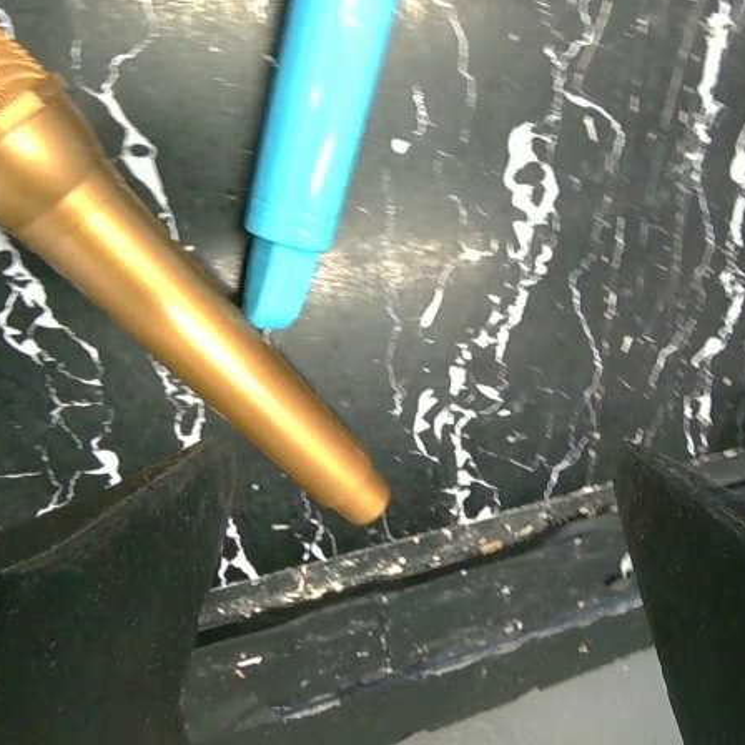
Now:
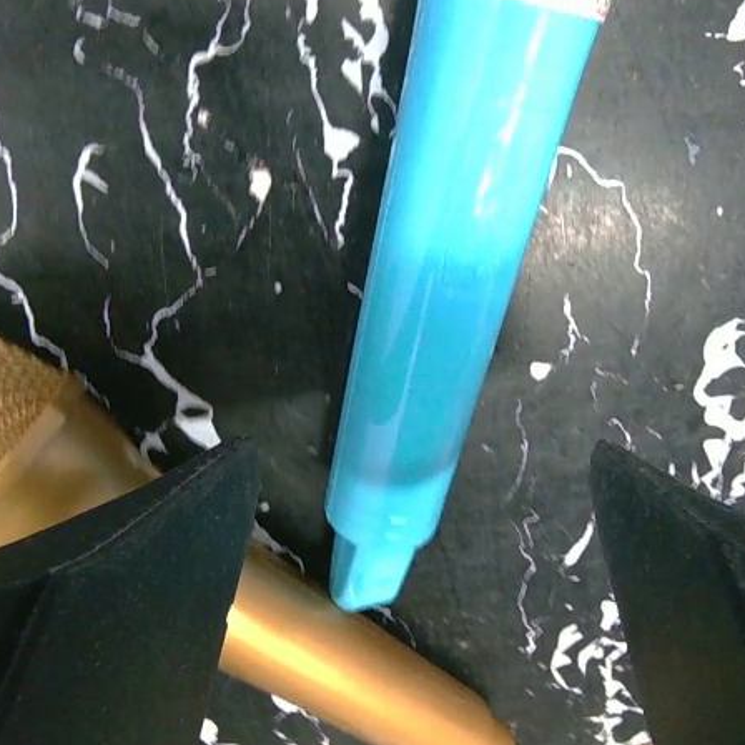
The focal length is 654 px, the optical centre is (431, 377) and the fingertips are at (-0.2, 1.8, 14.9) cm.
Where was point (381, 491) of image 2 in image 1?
[294, 188]
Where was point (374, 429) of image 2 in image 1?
[290, 136]
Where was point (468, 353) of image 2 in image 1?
[357, 91]
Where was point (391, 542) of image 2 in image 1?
[301, 240]
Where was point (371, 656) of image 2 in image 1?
[278, 370]
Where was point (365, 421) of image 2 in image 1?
[282, 131]
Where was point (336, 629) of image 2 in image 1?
[250, 340]
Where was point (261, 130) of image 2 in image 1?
out of view
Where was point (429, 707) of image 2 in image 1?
[323, 427]
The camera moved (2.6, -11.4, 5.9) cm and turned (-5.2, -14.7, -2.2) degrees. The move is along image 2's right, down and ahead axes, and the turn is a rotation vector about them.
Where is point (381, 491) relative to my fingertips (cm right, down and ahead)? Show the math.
In image 1: (294, 188)
Lens distortion: small
Corrected for the turn = (294, 188) rotated by (5.2, 14.7, 2.2) degrees = (471, 124)
Parallax in y = 124 - 491 = -367 px
Pixels from centre = 124 - 377 = -253 px
Depth = (focal length · move down - pixels from centre · move ahead) / parallax = (654 · (-11.4) - (-253) · 5.9) / (-367) = (-7455.6 - (-1492.7)) / (-367) = -5962.9 / (-367) = 16.2 cm
Right of the camera = (x - centre x) · depth / focal length = (381 - 431) · 16.2 / 654 = -1.2 cm
Down from the camera = (y - centre y) · depth / focal length = (491 - 377) · 16.2 / 654 = 2.8 cm
From the fingertips = (right, down, depth) - fingertips = (-1.2, 2.8, 16.2) - (-0.2, 1.8, 14.9) = (-1.0, 1.0, 1.3) cm
Is that point where the fingertips would close? maybe
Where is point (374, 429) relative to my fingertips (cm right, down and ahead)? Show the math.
In image 1: (290, 136)
Lens distortion: small
Corrected for the turn = (290, 136) rotated by (5.2, 14.7, 2.2) degrees = (469, 69)
Parallax in y = 69 - 429 = -360 px
Pixels from centre = 69 - 377 = -308 px
Depth = (focal length · move down - pixels from centre · move ahead) / parallax = (654 · (-11.4) - (-308) · 5.9) / (-360) = (-7455.6 - (-1817.2)) / (-360) = -5638.4 / (-360) = 15.7 cm
Right of the camera = (x - centre x) · depth / focal length = (374 - 431) · 15.7 / 654 = -1.4 cm
Down from the camera = (y - centre y) · depth / focal length = (429 - 377) · 15.7 / 654 = 1.2 cm
From the fingertips = (right, down, depth) - fingertips = (-1.4, 1.2, 15.7) - (-0.2, 1.8, 14.9) = (-1.2, -0.6, 0.8) cm
Is that point where the fingertips would close? maybe
